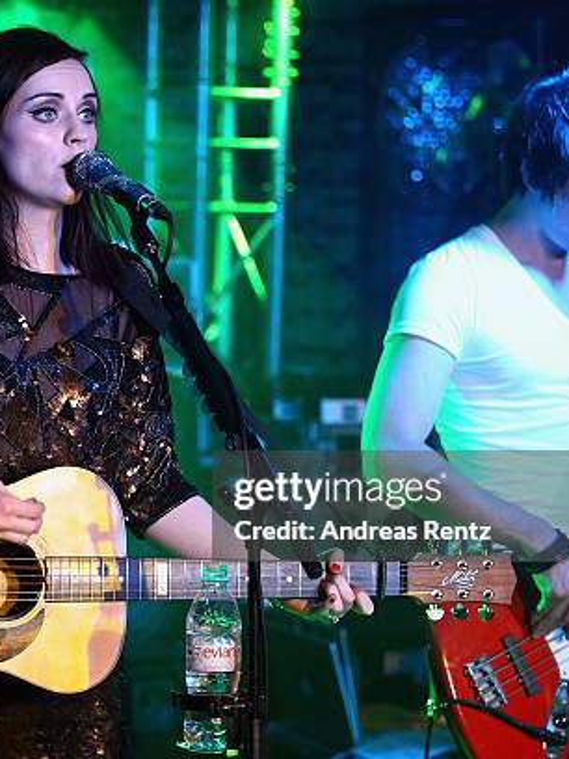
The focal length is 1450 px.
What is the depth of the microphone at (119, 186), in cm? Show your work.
Opposite edges: (66, 170), (170, 213)
Real span parallel to the image plane ≈ 19.6 cm
Apparent span = √((170 - 66)² + (213 - 170)²) = 113 px
Distance = focal length · real span / apparent span = 1450 · 19.6 / 113 = 251.5 cm
